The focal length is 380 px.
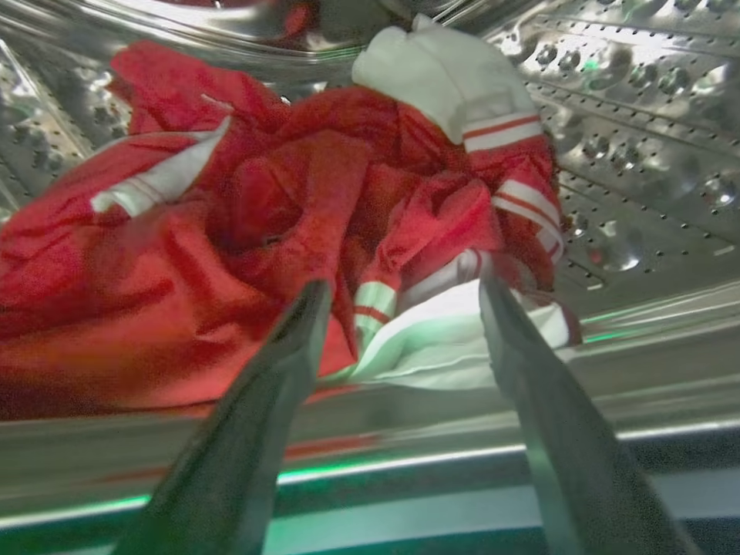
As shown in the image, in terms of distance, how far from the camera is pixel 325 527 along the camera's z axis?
0.105 meters

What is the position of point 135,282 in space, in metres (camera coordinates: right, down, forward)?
(-0.081, 0.002, 0.140)

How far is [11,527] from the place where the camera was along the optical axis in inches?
3.90

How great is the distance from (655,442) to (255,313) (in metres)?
0.125

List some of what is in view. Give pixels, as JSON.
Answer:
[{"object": "steel drum", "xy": [692, 116]}, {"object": "clothes", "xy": [229, 232]}]

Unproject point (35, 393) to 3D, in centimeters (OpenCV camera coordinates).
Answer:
(-9.9, 3.4, 12.0)

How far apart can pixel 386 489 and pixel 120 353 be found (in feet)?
0.311

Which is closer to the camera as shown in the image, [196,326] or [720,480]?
[720,480]

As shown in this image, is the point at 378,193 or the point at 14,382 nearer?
the point at 14,382

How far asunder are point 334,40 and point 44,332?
27.3cm

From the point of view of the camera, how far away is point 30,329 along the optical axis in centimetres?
13.4

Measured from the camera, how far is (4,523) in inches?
3.89

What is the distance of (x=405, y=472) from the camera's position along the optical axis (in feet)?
0.341

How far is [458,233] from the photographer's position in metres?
0.155

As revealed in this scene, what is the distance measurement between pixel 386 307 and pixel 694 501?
0.105m

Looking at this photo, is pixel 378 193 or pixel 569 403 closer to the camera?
pixel 569 403

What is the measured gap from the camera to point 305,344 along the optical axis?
3.62 inches

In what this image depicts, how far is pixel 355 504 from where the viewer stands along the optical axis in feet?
0.345
